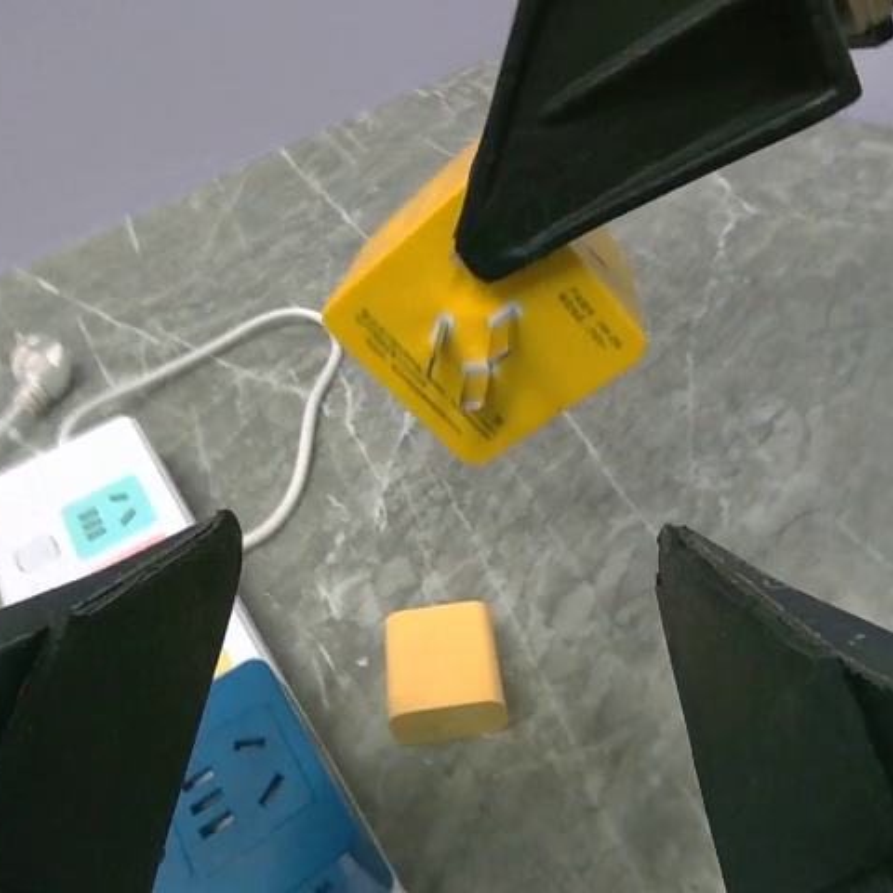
<question>Which of the blue block at (265,823) or the yellow cube adapter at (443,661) could the wrist camera touch with a shorter straight move?</question>
<answer>the blue block</answer>
<question>A robot must reject the incorrect claim about distance to the camera. Which does it reject: the blue block at (265,823) is nearer or the yellow cube adapter is nearer?</question>
<answer>the yellow cube adapter is nearer</answer>
<question>The power strip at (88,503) should sit in the middle of the final image. Adding canvas is not allowed, only trimming: which side, right or left?</question>
<answer>right</answer>
<question>If a gradient fades the image to black at its top edge, which of the yellow cube adapter or the power strip would be dimmed more?</question>
<answer>the power strip</answer>
<question>To bring the yellow cube adapter horizontally closer to the blue block at (265,823), is moving it rightward in the image the wrong way?</question>
<answer>yes</answer>
<question>Reading this image like a line of English text, which would you reach first, the power strip or the blue block at (265,823)?</question>
<answer>the power strip</answer>
